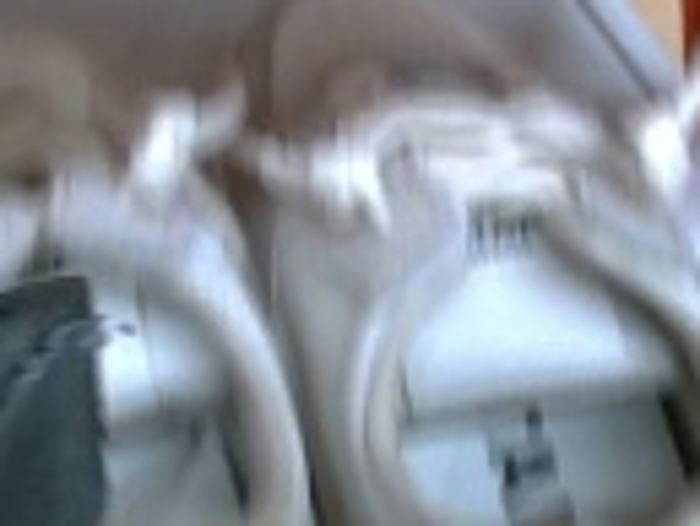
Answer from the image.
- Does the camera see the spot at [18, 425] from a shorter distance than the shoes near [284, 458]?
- yep
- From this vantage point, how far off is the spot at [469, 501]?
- 5.9 in
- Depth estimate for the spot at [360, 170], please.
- 6.9 in
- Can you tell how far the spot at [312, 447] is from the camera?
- 6.1 in
